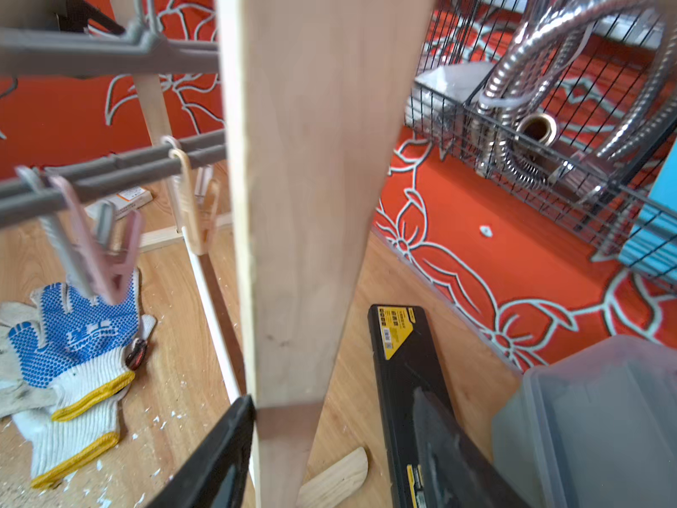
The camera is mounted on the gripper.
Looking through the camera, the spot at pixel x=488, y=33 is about 352 millimetres away.
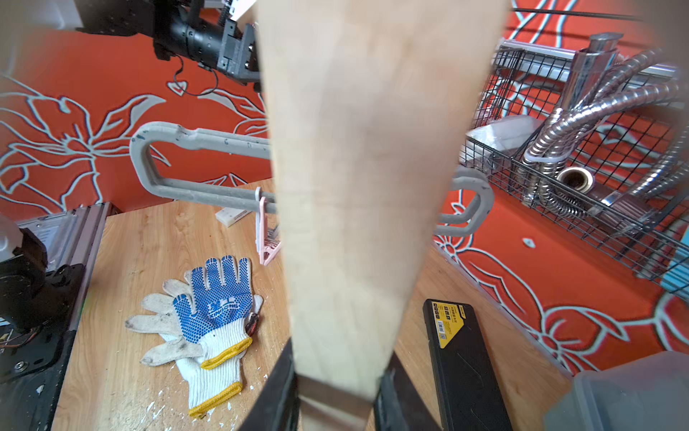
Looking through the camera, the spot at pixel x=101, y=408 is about 338 millimetres away.
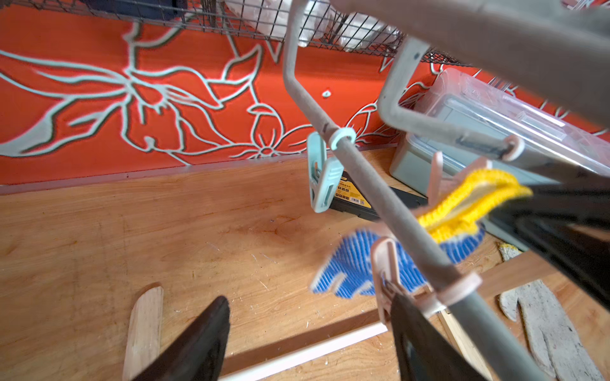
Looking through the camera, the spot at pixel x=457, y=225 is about 102 millimetres away.
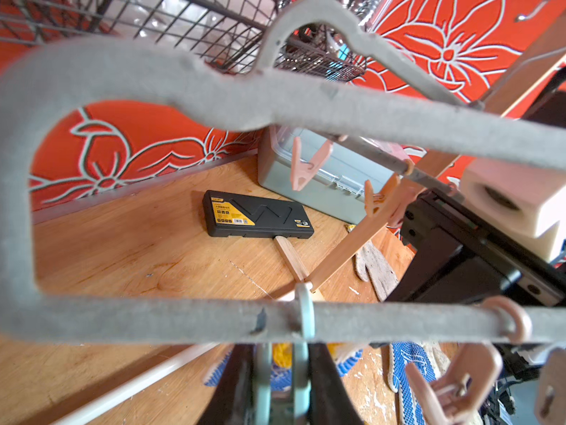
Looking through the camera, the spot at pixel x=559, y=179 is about 84 millimetres away.
